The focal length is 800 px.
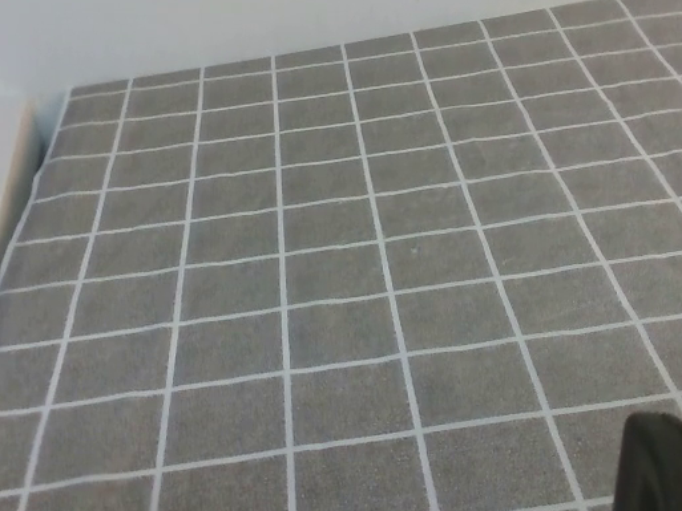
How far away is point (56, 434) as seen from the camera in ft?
1.078

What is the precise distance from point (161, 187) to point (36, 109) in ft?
0.585

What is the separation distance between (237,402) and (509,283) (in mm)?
135

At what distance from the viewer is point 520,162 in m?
0.444

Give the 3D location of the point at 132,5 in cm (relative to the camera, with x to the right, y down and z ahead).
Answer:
(-14.1, -16.9, 55.4)

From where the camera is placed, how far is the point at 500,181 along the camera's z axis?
0.433 m

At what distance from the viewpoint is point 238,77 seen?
565 mm

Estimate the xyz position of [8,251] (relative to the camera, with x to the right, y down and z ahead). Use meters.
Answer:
(-0.175, -0.002, 0.433)

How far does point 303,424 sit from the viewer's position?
317 mm

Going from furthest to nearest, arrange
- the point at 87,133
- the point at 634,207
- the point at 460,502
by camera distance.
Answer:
the point at 87,133 → the point at 634,207 → the point at 460,502

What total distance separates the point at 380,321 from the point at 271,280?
0.062m

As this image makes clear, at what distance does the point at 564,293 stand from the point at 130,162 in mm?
273

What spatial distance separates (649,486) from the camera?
0.094 meters

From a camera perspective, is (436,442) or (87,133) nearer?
(436,442)

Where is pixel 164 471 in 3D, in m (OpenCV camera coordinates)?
(-0.067, 0.083, 0.307)

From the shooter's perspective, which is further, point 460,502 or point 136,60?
point 136,60

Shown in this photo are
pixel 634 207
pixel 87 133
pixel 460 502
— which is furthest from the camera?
pixel 87 133

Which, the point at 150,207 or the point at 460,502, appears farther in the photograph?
the point at 150,207

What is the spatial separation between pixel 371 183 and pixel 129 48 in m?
0.233

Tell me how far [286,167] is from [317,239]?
7.4cm

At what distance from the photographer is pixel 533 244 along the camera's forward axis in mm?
387

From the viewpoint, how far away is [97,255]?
0.421 m

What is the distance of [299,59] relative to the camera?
22.73 inches
